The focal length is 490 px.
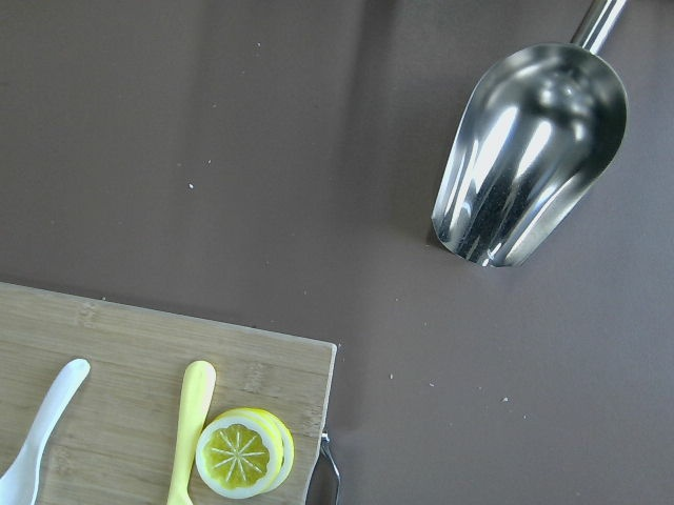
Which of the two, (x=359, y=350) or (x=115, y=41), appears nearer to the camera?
(x=359, y=350)

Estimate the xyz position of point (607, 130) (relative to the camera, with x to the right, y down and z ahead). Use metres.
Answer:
(0.168, -0.075, 0.305)

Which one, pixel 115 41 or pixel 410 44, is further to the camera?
pixel 115 41

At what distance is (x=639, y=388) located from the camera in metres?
0.334

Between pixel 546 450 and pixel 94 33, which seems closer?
pixel 546 450

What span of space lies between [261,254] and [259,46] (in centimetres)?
15.7

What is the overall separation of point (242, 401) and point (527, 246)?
0.224m

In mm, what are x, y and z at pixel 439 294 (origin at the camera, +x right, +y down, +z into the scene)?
(73, 31, 350)

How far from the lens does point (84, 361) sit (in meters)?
0.358

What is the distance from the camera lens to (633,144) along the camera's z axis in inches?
13.27

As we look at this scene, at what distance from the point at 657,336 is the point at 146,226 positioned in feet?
1.237

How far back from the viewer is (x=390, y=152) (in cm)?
35.6

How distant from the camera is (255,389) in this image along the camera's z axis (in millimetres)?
346

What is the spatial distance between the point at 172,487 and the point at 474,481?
0.214m

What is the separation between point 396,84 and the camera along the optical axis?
0.356 metres

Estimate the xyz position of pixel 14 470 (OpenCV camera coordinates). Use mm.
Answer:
(-234, 159, 349)

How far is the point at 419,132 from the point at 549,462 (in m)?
0.251

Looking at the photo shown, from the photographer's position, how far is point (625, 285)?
336 mm

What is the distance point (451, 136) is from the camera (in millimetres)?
352

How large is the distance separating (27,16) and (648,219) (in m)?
0.496

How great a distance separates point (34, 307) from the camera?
0.366 m
